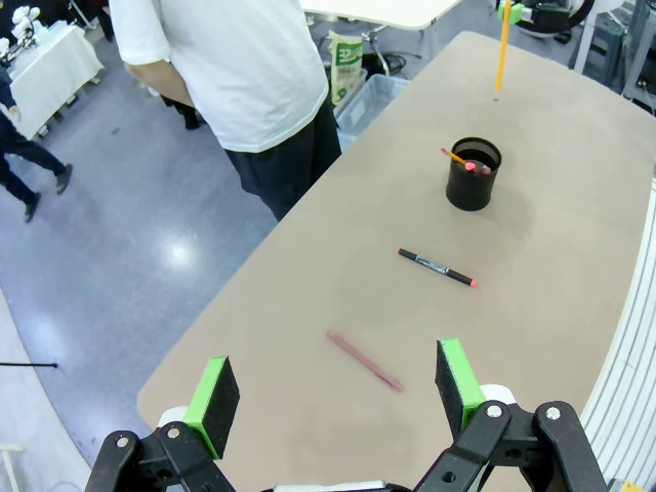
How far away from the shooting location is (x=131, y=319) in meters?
1.707

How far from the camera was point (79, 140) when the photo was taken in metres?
2.625

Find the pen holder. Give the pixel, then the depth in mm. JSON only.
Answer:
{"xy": [472, 177], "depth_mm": 539}

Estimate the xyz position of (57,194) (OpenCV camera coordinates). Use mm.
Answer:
(-2111, -447, 2336)

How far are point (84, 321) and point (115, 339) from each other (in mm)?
290

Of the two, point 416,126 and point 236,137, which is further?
point 236,137

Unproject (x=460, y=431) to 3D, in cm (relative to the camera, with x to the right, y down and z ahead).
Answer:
(4.1, 5.6, 10.2)

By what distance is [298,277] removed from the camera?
611 millimetres

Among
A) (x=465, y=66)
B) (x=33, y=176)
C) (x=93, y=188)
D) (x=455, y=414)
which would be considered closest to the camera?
(x=455, y=414)

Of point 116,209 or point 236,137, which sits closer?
point 236,137

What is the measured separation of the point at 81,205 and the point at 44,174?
34.89 inches

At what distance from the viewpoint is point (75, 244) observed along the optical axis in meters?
2.037

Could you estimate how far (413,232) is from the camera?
0.613 metres

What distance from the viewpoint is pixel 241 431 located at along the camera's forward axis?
0.507 metres

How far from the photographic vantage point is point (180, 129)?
233.4 cm

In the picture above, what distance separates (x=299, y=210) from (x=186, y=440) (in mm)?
594

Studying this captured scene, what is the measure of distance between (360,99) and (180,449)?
203.8 centimetres

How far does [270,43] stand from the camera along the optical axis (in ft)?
2.291
